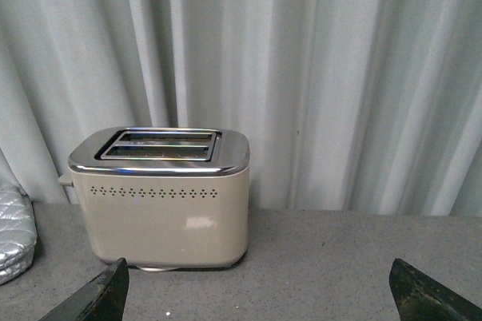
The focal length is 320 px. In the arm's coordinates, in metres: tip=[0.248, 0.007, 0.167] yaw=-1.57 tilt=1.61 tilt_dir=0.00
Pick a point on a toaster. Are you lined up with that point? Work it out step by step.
Toaster: at (161, 199)
Spot straight below the gripper: below the image
Offset right in the image ≈ -0.098 m
Offset up in the image ≈ 0.292 m
Image right, in the arm's axes = (cos(yaw), sin(yaw)) = (cos(-1.57), sin(-1.57)) = (0.001, -1.000)
Image up, in the arm's axes = (-sin(yaw), cos(yaw)) = (1.000, 0.001)
Move = offset right × image right + offset up × image up = -0.098 × (0.001, -1.000) + 0.292 × (1.000, 0.001) = (0.292, 0.098) m
Goal = tip + move = (0.248, 0.007) + (0.292, 0.098) = (0.540, 0.105) m
Length of the move = √(0.292² + 0.098²) = 0.308 m
Lined up (within 0.02 m)? 0.308 ≥ 0.02, so no
